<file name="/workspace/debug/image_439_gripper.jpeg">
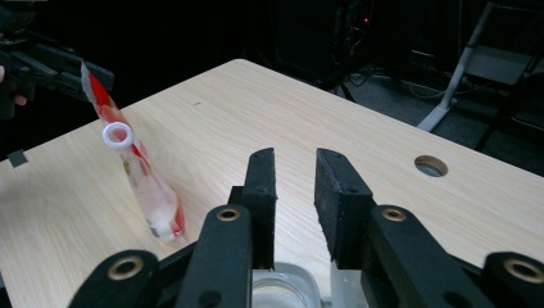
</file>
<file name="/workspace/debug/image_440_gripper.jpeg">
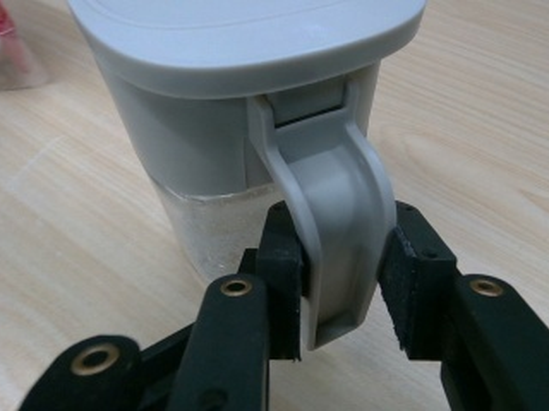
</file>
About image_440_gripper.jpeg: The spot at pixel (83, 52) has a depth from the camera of 0.9 ft.
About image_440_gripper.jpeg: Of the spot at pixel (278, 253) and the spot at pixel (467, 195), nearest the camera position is the spot at pixel (278, 253).
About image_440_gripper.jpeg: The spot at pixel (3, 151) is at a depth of 0.7 ft.
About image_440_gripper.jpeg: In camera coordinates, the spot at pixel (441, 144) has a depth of 0.7 ft.
